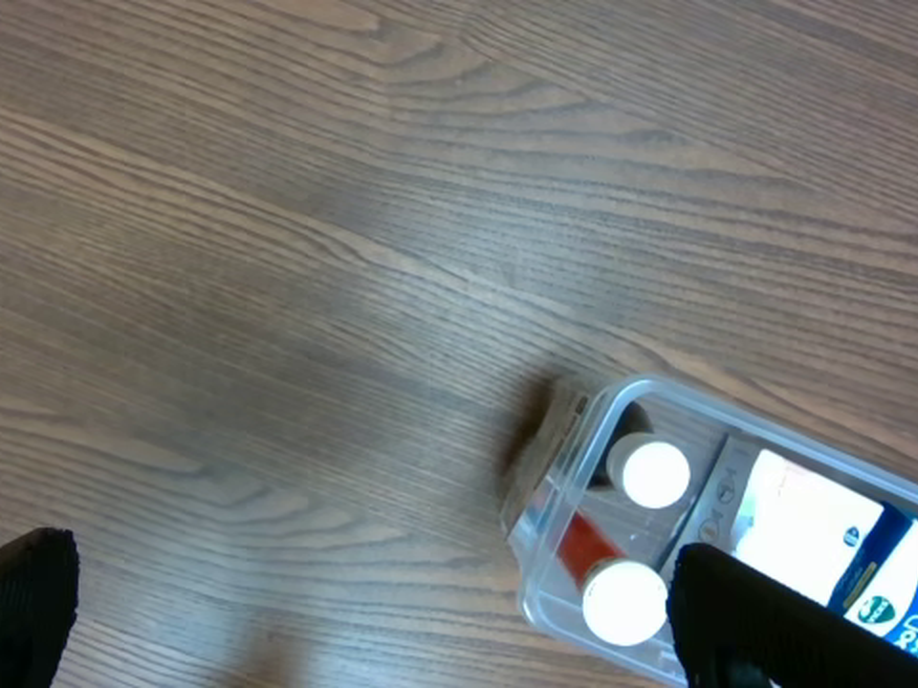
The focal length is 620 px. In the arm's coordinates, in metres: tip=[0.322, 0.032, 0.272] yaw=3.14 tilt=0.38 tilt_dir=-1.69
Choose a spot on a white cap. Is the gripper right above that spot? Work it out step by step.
White cap: pixel (626, 589)
Where the gripper would land: (349, 367)
Error right in the picture ≈ 0.108 m
Error up in the picture ≈ -0.073 m
Picture right, in the arm's axes = (cos(yaw), sin(yaw)) = (cos(3.14), sin(3.14)) = (-1.000, 0.002)
Picture up, in the arm's axes = (-sin(yaw), cos(yaw)) = (-0.002, -1.000)
Move = error right · picture right + error up · picture up = 0.108 · (-1.000, 0.002) + (-0.073) · (-0.002, -1.000) = (-0.108, 0.073) m
Target = tip + move = (0.322, 0.032) + (-0.108, 0.073) = (0.214, 0.105) m
Distance to move = √((-0.108)² + 0.073²) = 0.130 m
Lined up (within 0.02 m)? 0.130 ≥ 0.02, so no
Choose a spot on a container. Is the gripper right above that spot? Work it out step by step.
Container: pixel (553, 490)
Where the gripper would land: (349, 367)
Error right in the picture ≈ 0.096 m
Error up in the picture ≈ -0.048 m
Picture right, in the arm's axes = (cos(yaw), sin(yaw)) = (cos(3.14), sin(3.14)) = (-1.000, 0.002)
Picture up, in the arm's axes = (-sin(yaw), cos(yaw)) = (-0.002, -1.000)
Move = error right · picture right + error up · picture up = 0.096 · (-1.000, 0.002) + (-0.048) · (-0.002, -1.000) = (-0.096, 0.048) m
Target = tip + move = (0.322, 0.032) + (-0.096, 0.048) = (0.226, 0.080) m
Distance to move = √((-0.096)² + 0.048²) = 0.107 m
Lined up (within 0.02 m)? 0.107 ≥ 0.02, so no
